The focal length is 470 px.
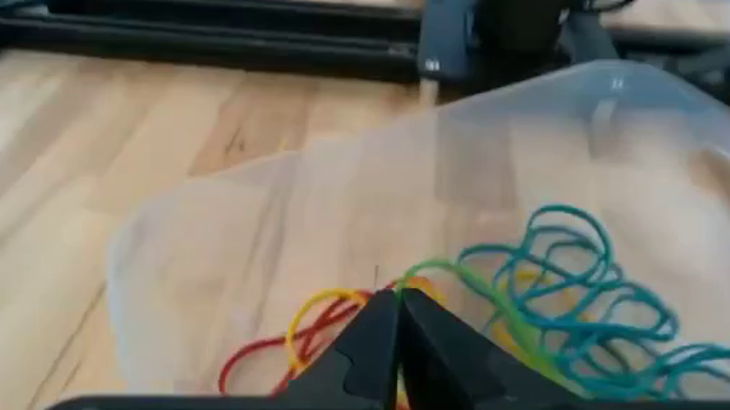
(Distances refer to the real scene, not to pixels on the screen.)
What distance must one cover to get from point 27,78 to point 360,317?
0.343m

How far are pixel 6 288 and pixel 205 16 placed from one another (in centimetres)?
24.5

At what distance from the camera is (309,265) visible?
0.210 metres

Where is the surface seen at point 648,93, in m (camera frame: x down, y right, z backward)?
(-0.069, 0.178, -0.294)

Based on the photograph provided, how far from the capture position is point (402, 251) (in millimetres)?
217

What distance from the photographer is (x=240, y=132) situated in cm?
27.9

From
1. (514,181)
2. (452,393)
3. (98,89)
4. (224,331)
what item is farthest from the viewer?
(98,89)

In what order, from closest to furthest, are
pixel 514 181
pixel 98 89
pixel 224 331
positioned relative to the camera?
pixel 224 331 → pixel 514 181 → pixel 98 89

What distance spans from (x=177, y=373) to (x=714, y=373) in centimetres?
20.8

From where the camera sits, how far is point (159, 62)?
33.4 centimetres

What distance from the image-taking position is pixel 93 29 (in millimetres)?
331

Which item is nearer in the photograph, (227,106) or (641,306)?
(641,306)

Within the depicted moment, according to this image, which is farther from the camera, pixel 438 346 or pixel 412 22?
pixel 412 22

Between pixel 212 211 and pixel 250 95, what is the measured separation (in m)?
0.105

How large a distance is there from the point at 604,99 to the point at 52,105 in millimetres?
347

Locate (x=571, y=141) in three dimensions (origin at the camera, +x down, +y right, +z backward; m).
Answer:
(-0.037, 0.122, -0.277)

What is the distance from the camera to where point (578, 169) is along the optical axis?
26.0 centimetres

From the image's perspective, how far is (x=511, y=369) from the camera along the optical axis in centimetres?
6.7

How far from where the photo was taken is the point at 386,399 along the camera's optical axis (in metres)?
0.059

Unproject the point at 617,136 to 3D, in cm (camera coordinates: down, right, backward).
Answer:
(-4.1, 15.2, -28.2)

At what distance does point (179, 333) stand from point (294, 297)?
48 millimetres

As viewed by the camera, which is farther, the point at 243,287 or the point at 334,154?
the point at 334,154

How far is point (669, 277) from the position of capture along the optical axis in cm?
20.9
